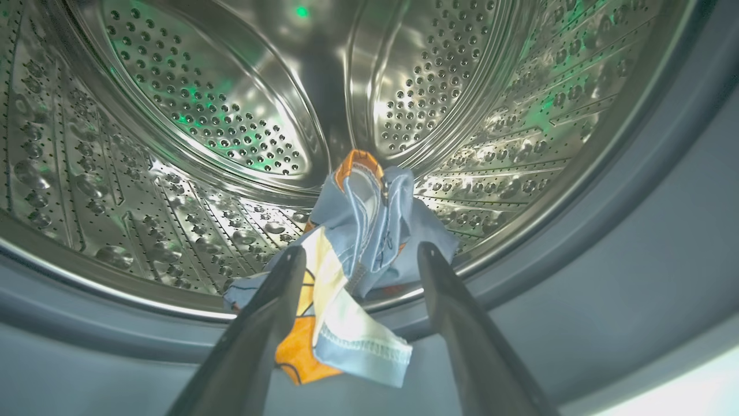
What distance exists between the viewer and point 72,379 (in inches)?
4.42

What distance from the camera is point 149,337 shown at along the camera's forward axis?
14.5cm

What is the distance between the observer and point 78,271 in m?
0.141

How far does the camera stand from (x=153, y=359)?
140 mm

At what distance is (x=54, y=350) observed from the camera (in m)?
0.116

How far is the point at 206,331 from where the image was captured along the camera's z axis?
16.0 cm

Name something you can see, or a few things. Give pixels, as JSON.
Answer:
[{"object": "drum", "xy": [174, 116]}]

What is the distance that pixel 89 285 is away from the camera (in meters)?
0.141

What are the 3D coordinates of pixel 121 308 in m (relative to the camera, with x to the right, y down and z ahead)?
(-0.131, 0.057, 0.146)

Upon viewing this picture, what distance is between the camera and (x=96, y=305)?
0.140 metres
